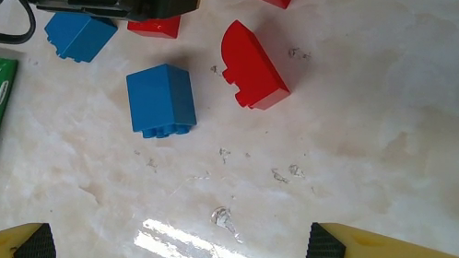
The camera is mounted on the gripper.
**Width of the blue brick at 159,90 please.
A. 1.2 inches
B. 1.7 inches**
B.

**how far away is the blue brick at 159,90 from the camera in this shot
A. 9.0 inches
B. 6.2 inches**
A.

